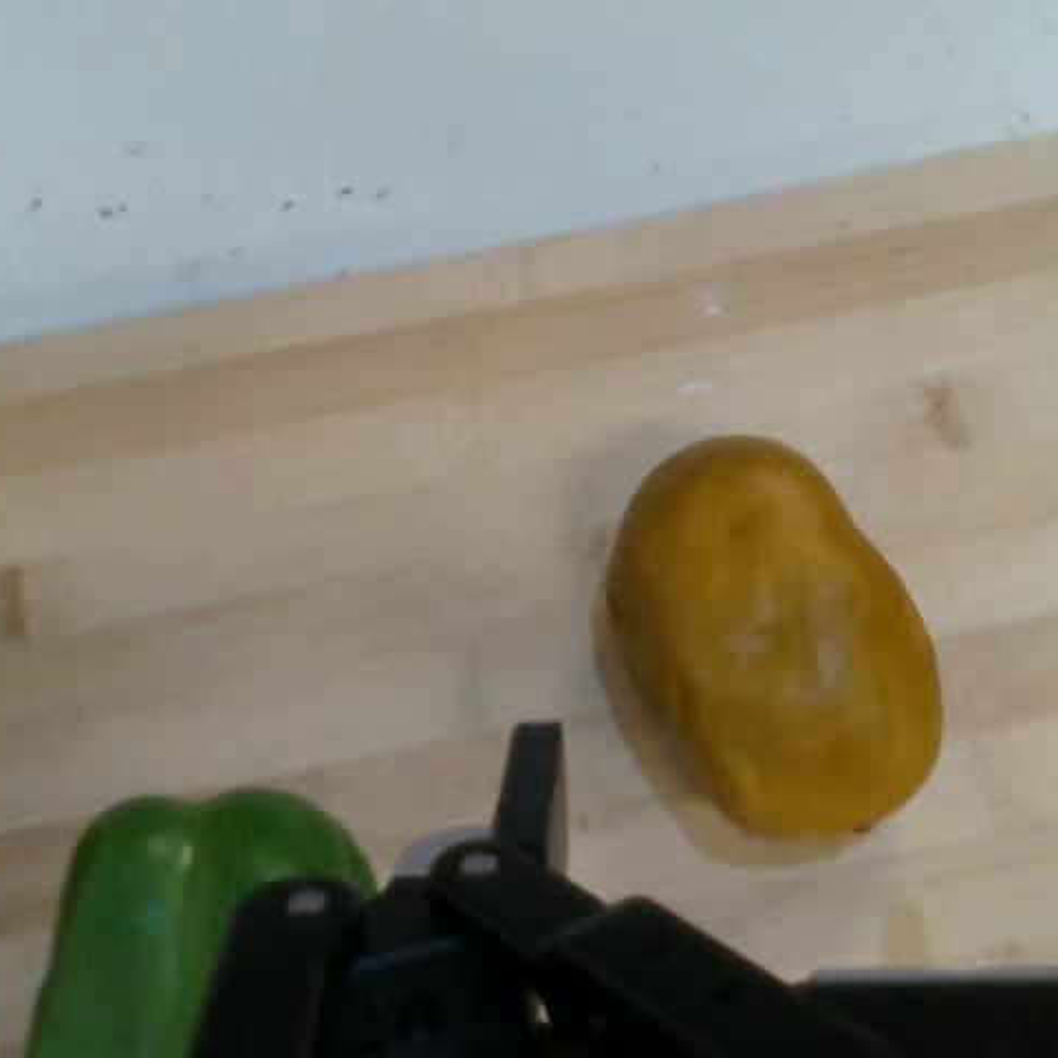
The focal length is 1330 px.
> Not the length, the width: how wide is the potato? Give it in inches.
Roughly 2.3in
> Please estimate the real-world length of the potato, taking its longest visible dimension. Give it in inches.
Roughly 3.6in
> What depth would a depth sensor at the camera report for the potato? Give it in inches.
Roughly 11.1in
